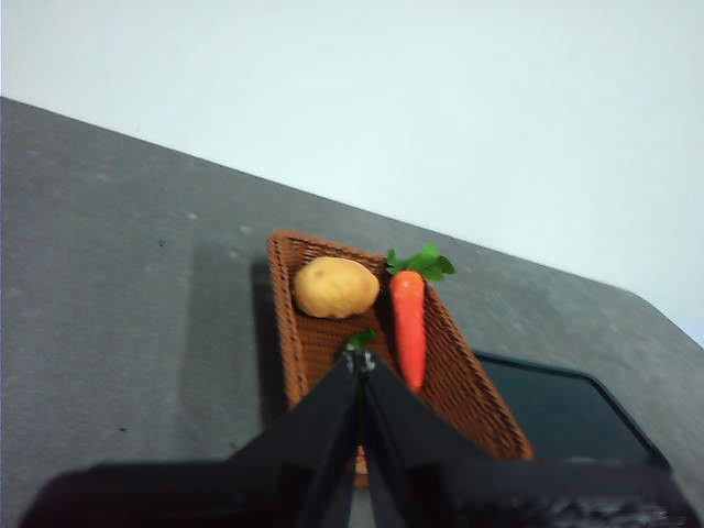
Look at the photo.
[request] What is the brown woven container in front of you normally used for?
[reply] Holding or carrying items
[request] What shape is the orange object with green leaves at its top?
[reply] It is long and narrow, tapering slightly toward the end away from the leaves.
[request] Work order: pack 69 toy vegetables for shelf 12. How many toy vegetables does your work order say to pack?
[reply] 69 toy vegetables
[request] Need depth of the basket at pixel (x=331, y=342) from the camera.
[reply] 476 millimeters
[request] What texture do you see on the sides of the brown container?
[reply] The sides have a woven, wicker-like texture.
